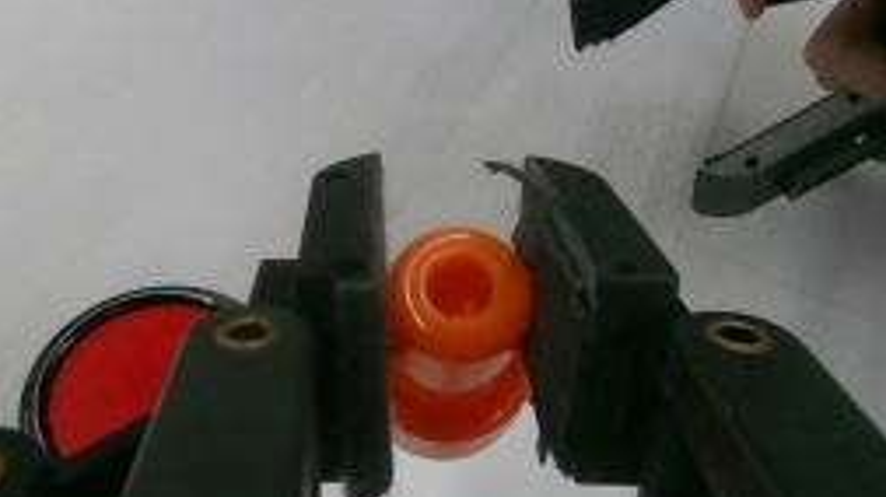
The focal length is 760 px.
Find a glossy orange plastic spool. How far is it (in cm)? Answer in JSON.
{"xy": [457, 274], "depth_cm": 10.6}
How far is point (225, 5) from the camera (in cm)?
30.8
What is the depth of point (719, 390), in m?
0.069
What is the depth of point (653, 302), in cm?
8.3
